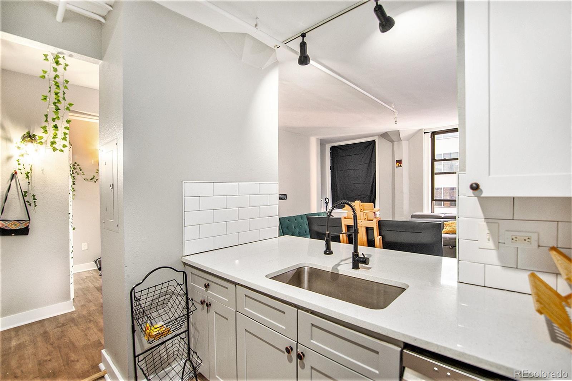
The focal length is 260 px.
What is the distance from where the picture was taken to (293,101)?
3592 millimetres

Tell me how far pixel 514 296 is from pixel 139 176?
6.63 feet

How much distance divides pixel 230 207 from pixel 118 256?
0.81m

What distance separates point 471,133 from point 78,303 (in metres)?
4.03

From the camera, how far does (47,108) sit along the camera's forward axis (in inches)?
106

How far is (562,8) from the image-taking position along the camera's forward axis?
2.81 feet

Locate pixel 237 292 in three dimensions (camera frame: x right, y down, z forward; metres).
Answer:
(-0.26, 0.56, 1.41)

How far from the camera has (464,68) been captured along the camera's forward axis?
122cm

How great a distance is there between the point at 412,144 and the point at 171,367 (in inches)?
237

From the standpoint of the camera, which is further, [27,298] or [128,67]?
[27,298]

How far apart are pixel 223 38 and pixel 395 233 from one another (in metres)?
2.27

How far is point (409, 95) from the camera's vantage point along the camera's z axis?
3439 mm

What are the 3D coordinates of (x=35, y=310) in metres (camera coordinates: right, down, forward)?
(-2.56, 1.22, 2.64)

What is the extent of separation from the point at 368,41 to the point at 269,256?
1860 millimetres

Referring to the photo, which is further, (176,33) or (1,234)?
(1,234)

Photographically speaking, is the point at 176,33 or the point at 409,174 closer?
the point at 176,33

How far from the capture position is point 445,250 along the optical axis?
3.52 m

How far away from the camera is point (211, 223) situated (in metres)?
1.98

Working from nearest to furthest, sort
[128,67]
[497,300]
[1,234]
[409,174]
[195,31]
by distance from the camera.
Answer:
1. [497,300]
2. [128,67]
3. [195,31]
4. [1,234]
5. [409,174]

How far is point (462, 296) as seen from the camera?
109cm

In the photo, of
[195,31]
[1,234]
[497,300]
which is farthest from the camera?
[1,234]

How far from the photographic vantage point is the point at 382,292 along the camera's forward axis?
1.33 meters

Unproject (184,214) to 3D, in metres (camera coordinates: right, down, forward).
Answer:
(-0.72, 0.17, 1.83)
